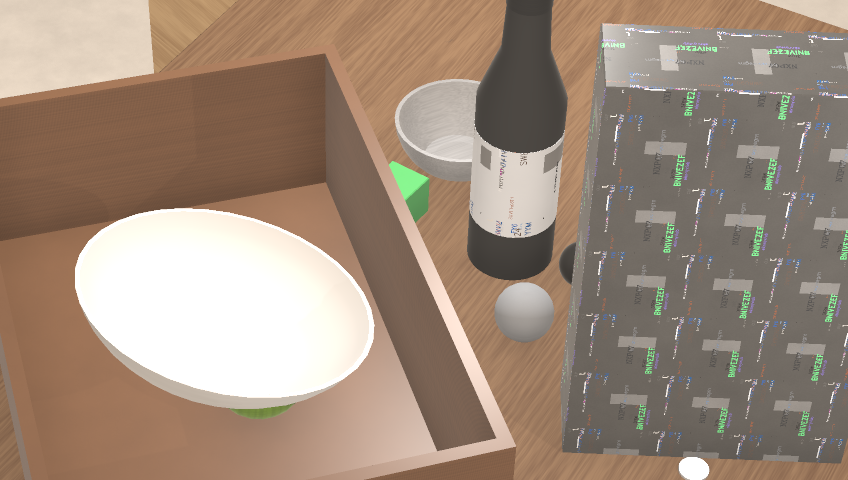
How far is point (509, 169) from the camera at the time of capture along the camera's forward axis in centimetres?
130.0

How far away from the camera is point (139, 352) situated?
1.18 metres

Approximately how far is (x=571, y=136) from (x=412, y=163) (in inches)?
4.88

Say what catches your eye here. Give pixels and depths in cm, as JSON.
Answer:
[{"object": "box", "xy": [712, 248], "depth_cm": 113.0}, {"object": "ball", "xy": [524, 312], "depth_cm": 129.7}]

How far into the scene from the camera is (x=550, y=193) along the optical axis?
52.23 inches

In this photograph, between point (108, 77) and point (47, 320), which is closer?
point (47, 320)

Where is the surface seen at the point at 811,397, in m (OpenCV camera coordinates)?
(0.237, 0.096, 1.212)

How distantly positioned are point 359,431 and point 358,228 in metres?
0.16

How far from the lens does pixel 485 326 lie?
4.377 feet

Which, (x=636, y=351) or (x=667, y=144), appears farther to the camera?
(x=636, y=351)

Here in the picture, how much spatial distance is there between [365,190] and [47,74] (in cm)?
171.8

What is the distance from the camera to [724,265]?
1139 millimetres

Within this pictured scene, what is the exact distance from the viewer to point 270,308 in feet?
4.07

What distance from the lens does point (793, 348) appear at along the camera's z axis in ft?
3.88

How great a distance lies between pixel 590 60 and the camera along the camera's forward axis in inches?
61.12

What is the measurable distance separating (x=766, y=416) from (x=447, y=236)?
11.18 inches

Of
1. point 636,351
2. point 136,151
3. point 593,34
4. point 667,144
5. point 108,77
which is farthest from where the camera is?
point 108,77

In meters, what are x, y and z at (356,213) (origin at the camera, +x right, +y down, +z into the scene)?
(-0.046, -0.018, 1.350)
